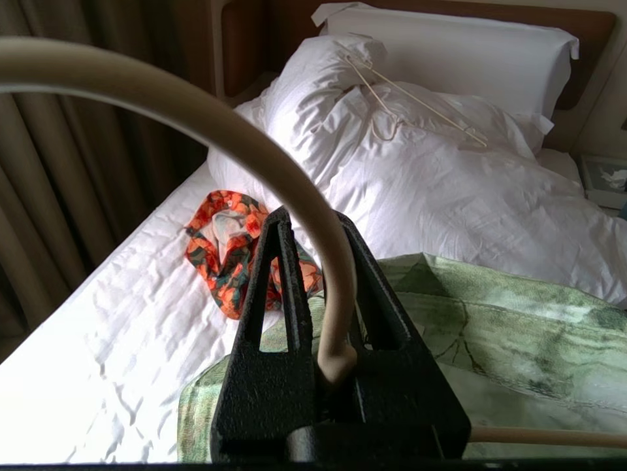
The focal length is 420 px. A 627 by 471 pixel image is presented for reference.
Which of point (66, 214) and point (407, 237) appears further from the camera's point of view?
point (66, 214)

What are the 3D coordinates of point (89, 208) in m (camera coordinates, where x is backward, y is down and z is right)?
(-1.601, -0.109, -0.900)

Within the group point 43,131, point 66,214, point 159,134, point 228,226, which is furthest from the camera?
point 159,134

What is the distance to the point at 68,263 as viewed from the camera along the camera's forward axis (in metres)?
1.60

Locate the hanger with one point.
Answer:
(129,86)

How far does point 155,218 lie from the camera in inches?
47.42

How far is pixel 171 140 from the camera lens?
6.505 ft

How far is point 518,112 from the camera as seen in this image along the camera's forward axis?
126.9cm

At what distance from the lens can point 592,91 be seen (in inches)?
56.63

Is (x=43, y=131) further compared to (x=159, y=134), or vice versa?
(x=159, y=134)

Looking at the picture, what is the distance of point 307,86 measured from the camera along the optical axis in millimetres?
987

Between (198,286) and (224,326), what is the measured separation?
0.14m

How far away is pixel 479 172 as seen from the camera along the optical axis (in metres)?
0.93

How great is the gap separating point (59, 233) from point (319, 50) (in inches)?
47.28

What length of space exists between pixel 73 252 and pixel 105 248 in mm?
130

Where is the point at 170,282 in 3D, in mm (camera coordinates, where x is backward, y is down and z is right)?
(-1018, 118, -358)

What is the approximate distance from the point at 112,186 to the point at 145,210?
24.0 centimetres

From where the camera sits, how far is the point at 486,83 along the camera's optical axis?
49.15 inches
